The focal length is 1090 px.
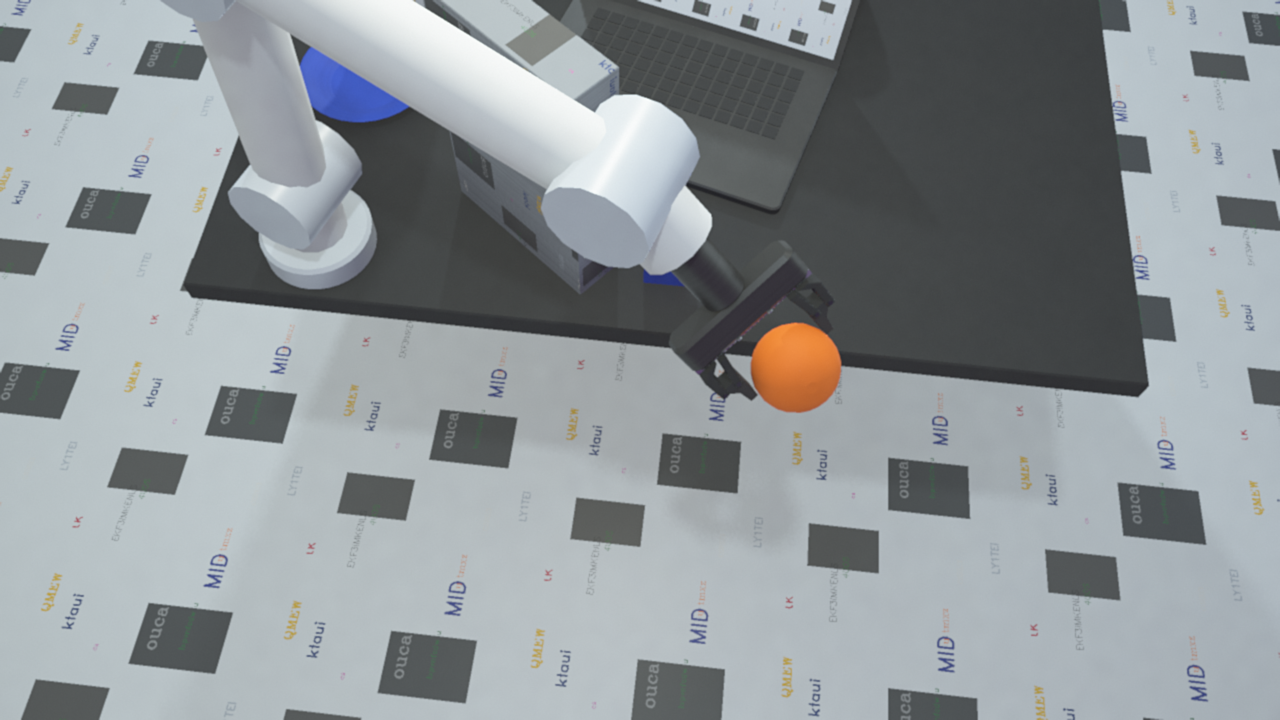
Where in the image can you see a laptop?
(728, 78)

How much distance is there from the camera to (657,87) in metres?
1.258

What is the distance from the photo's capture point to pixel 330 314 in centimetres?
197.2

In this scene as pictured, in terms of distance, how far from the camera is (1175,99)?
2259 millimetres

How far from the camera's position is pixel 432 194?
3.915 feet

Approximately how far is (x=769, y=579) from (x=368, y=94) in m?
0.976

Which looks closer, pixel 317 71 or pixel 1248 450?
pixel 317 71

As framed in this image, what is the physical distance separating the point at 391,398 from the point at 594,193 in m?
1.210

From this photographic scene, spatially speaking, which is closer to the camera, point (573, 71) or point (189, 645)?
point (573, 71)

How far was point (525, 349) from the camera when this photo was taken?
1.944 m

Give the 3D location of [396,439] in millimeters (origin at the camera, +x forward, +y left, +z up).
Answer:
(1855, 416, -136)

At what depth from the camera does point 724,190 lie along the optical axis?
1189 millimetres

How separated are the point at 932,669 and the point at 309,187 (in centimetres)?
119.8

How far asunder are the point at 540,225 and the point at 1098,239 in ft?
1.985

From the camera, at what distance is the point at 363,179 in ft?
3.942

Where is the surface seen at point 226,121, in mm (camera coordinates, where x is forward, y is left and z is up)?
(2182, 830, 479)

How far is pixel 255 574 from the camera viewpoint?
1.738 metres

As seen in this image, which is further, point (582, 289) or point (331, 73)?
point (331, 73)
